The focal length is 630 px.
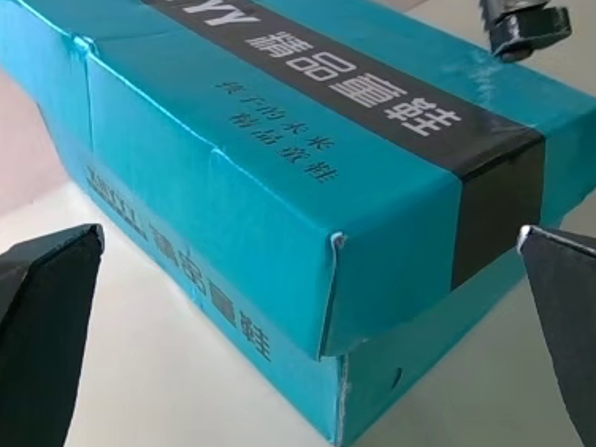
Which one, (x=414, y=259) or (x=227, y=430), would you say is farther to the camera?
(x=227, y=430)

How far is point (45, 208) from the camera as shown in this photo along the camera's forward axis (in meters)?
0.251

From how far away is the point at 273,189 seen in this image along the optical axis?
11.9 cm

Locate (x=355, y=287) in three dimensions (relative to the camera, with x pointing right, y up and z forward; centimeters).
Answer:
(1.1, -1.2, 11.7)

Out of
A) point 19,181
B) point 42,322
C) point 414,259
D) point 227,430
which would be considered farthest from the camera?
point 19,181

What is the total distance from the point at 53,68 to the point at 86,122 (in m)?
0.024

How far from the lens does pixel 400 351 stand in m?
0.168

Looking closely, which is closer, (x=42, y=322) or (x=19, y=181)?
(x=42, y=322)

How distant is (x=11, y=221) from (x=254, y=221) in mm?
163

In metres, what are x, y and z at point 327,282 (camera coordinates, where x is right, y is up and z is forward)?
(0.005, -0.011, 0.113)

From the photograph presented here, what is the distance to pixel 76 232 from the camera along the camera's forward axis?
0.092m

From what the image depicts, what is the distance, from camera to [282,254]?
4.75 inches

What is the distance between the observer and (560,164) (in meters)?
0.152

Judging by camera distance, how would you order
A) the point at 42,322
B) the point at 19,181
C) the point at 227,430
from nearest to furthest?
the point at 42,322
the point at 227,430
the point at 19,181

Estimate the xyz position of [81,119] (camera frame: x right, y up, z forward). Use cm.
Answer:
(-6.4, 3.1, 18.2)

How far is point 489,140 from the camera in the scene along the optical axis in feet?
0.461

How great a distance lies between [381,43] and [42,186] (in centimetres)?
15.8

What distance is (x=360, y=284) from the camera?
0.386 ft

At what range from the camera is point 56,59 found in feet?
0.598

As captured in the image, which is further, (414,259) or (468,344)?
(468,344)

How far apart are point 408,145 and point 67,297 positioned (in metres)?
0.080

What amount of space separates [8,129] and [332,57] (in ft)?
0.619

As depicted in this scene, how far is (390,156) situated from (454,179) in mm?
14
